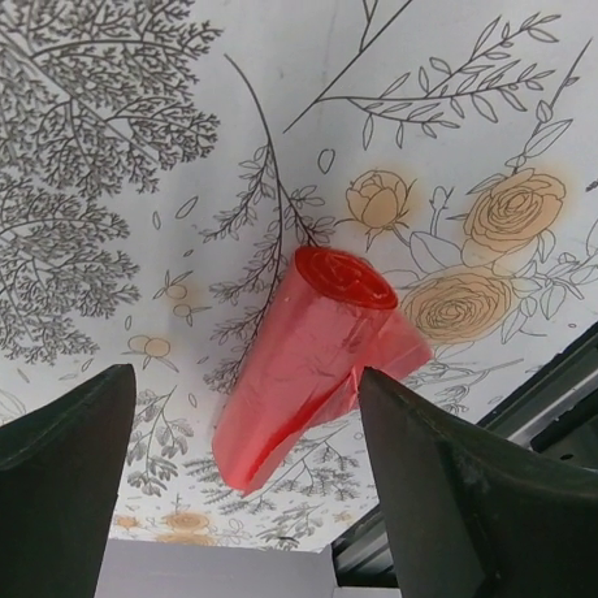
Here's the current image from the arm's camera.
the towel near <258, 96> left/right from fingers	can't see any towel
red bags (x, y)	<302, 364>
